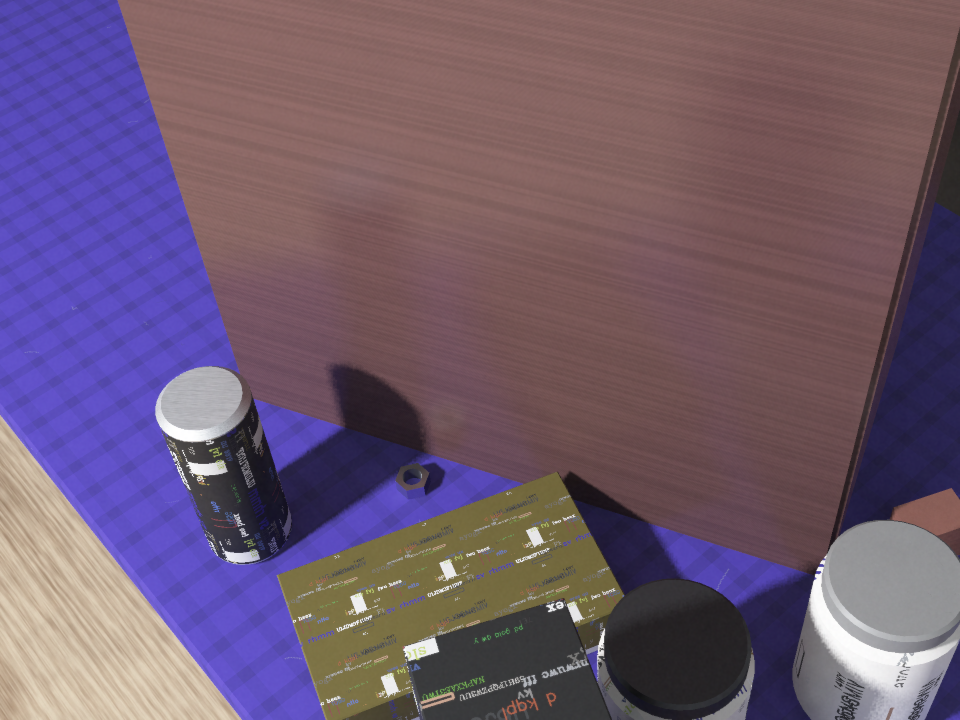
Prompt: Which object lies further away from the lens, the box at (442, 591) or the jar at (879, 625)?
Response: box

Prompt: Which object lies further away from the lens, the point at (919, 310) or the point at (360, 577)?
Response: point at (919, 310)

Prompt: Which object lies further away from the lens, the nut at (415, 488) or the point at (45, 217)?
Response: point at (45, 217)

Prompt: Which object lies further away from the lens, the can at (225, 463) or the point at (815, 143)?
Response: can at (225, 463)

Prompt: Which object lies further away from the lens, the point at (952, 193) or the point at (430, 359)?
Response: point at (952, 193)

